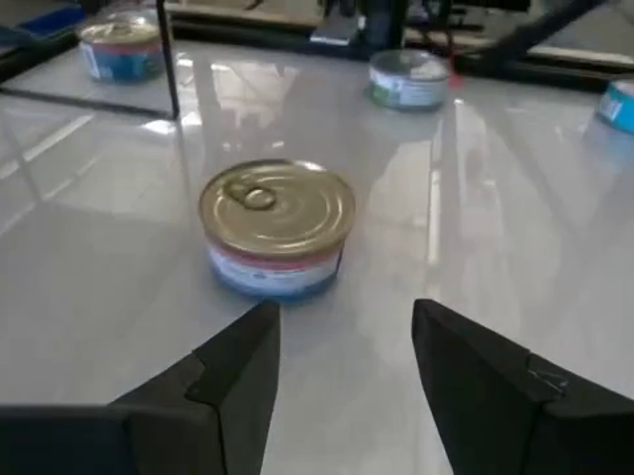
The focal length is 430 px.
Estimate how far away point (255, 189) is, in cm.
24.7
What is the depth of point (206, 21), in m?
0.587
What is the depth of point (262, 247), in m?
0.212
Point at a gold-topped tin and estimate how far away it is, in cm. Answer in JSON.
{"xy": [276, 203], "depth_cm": 23.8}
